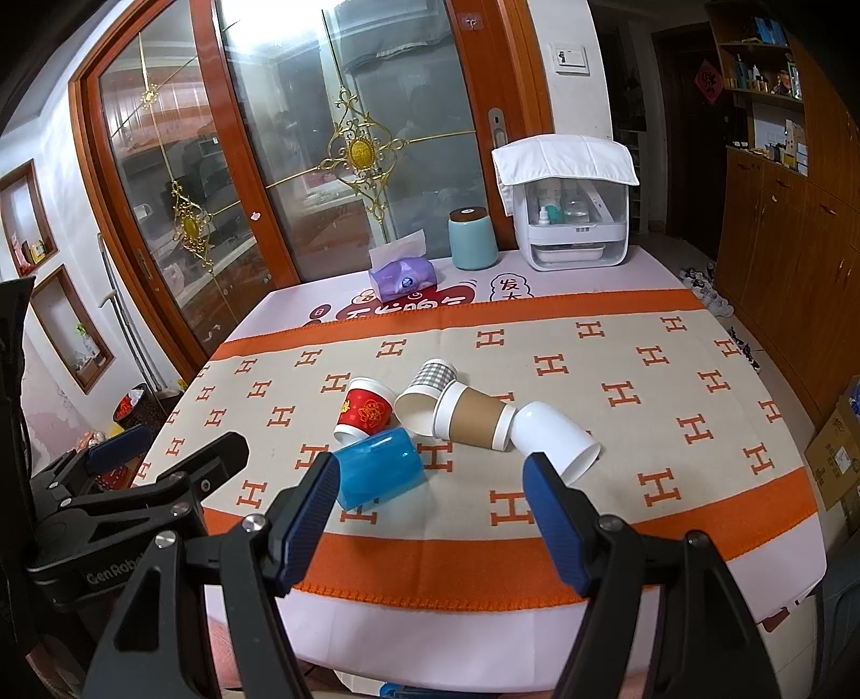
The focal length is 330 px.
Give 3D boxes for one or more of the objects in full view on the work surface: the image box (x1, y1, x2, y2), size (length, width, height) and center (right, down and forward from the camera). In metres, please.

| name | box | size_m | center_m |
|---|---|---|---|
| brown paper cup | [433, 381, 516, 451] | [0.081, 0.049, 0.063] | [0.051, 0.086, 0.358] |

